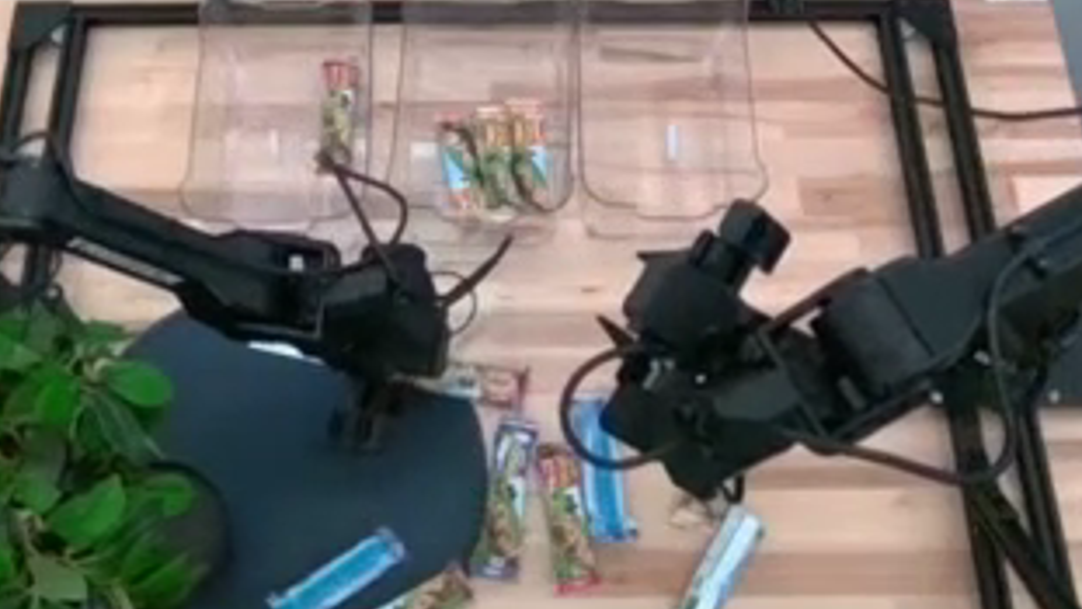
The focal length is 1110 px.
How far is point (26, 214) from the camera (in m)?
0.684
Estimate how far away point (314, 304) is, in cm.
83.2
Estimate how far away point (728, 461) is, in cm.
61.3
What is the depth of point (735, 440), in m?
0.615
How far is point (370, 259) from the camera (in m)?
0.992
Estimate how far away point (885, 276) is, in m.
0.616
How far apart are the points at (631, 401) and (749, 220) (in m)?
0.145
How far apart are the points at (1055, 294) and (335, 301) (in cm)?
54.5
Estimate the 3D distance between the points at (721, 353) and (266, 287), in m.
0.329
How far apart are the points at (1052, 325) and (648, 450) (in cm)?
36.6
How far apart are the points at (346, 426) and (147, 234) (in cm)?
27.3
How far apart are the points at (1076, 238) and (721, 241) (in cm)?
21.3
